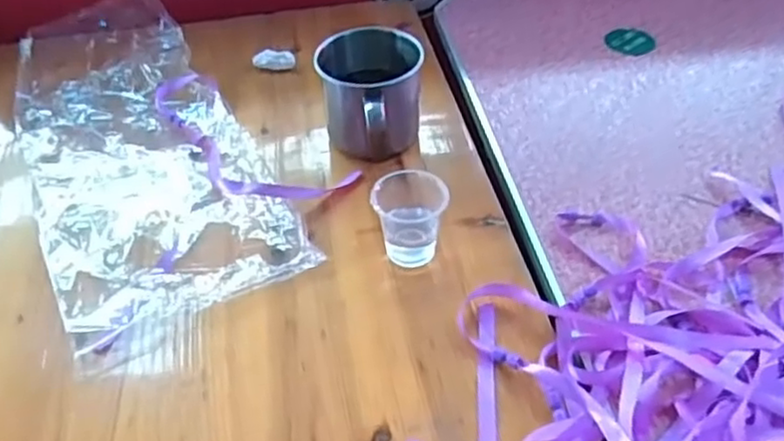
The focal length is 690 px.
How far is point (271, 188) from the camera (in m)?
0.558
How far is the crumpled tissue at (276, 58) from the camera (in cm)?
66.5
